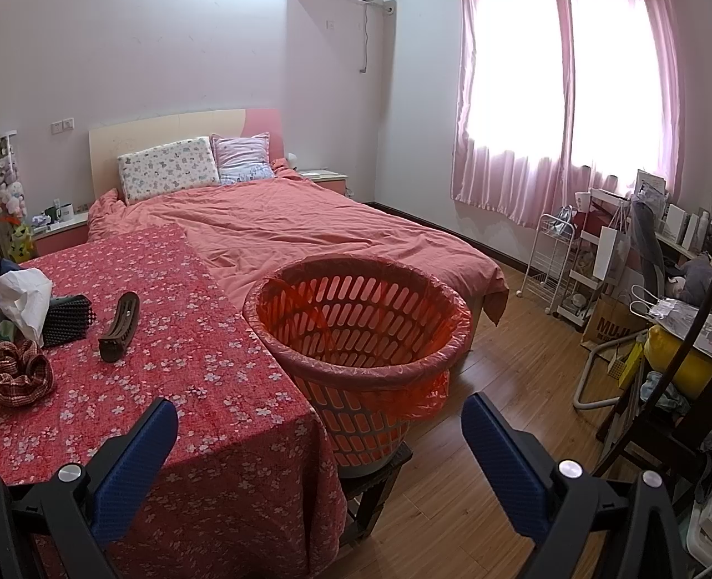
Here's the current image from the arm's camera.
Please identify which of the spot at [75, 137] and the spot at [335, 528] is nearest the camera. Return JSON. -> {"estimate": "spot at [335, 528]"}
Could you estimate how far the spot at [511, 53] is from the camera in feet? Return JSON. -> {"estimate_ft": 6.1}
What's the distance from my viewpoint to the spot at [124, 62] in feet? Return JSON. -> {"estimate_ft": 5.0}
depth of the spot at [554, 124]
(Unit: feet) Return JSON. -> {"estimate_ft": 6.0}
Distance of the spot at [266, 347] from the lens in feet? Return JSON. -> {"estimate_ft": 1.0}
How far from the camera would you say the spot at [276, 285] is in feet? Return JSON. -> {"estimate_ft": 1.5}
